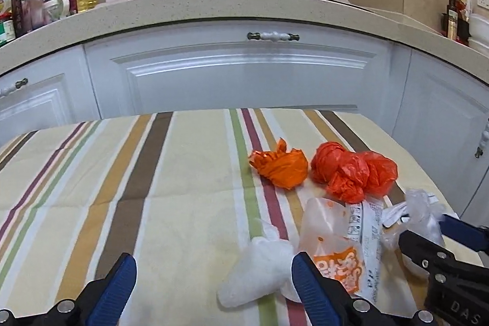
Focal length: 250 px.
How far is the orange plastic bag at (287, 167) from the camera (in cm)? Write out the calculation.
Actual size ≈ 4.7 cm
Endpoints: (265, 151), (304, 179)
Size in pixels = √((304 − 265)² + (179 − 151)²) = 48 px
Distance from the camera = focal length × actual size / size in pixels = 250 × 4.7 / 48 = 24.5 cm
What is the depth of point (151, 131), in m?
0.36
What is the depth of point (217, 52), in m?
0.45
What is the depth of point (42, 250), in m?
0.19
